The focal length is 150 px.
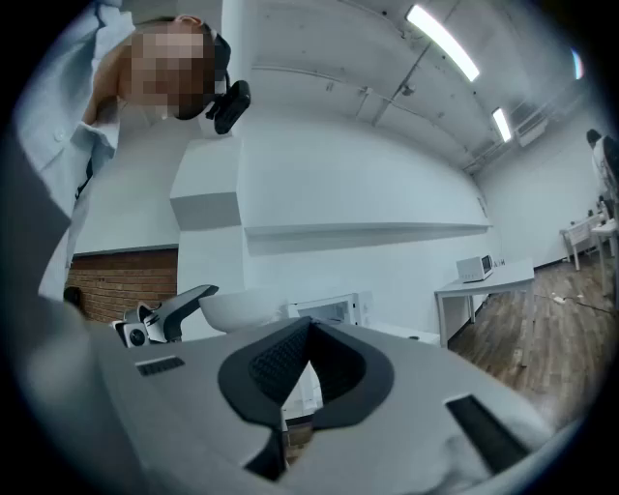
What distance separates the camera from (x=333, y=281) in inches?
40.31

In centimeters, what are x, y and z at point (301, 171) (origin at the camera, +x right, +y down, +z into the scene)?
(-6.6, -55.7, 104.3)

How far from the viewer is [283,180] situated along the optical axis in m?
0.98

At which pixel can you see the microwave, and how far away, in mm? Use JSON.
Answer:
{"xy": [331, 311], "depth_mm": 918}

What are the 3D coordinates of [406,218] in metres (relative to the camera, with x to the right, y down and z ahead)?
(0.887, -0.235, 1.184)

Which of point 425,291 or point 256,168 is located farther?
point 425,291

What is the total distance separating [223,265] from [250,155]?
0.85m

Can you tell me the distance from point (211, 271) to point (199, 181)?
50.2 cm

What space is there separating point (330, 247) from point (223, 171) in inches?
34.20

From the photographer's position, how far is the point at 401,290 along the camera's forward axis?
115.0cm

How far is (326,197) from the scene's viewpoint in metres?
1.02

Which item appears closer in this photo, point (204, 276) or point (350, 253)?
point (204, 276)

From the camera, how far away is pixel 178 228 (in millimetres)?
739

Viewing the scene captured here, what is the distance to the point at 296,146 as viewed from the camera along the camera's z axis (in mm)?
1118

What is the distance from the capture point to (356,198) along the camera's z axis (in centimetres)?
109.0

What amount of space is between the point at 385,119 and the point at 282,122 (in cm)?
144.0

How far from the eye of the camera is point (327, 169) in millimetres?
1112

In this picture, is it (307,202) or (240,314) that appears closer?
(240,314)

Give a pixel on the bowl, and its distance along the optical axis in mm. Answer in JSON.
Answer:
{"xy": [244, 307], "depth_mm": 124}
